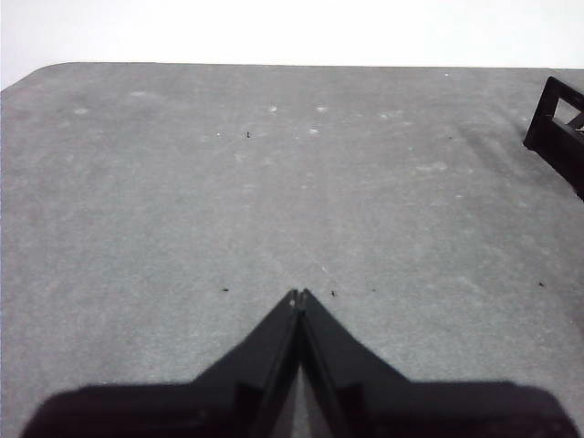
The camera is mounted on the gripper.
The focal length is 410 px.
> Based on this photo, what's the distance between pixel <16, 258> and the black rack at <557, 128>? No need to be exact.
Approx. 50 cm
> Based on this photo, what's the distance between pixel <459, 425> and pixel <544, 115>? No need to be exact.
Approx. 49 cm
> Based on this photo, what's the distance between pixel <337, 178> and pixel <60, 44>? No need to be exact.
Approx. 56 cm
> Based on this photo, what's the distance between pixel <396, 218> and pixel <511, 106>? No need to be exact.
Approx. 35 cm
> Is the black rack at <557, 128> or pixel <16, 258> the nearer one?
Pixel <16, 258>
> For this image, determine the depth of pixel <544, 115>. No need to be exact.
Approx. 45 cm
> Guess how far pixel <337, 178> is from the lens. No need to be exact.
Approx. 41 cm
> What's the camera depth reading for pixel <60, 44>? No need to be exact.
Approx. 67 cm
